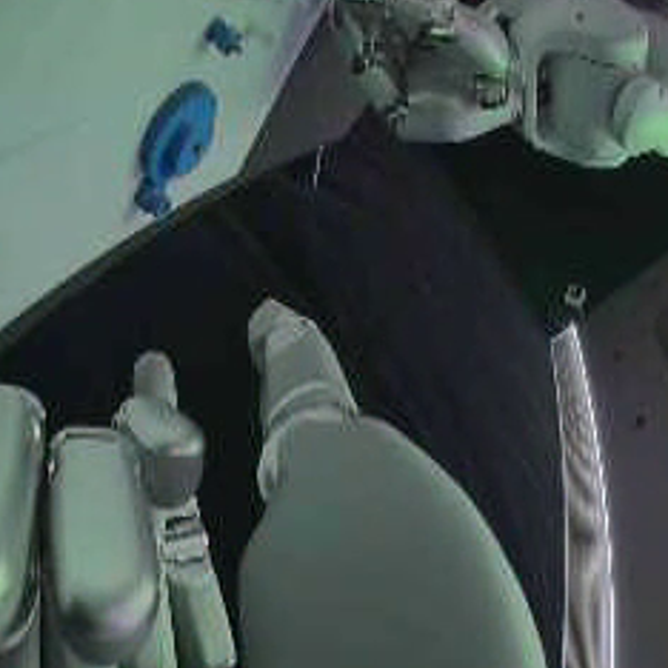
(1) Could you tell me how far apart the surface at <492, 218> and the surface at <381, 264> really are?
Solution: 166 cm.
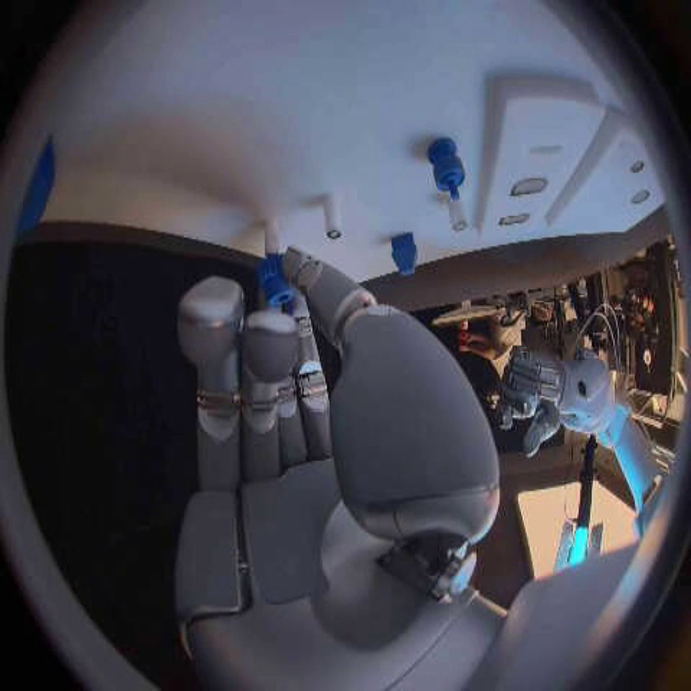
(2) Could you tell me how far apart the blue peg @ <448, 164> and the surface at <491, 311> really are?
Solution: 151 cm.
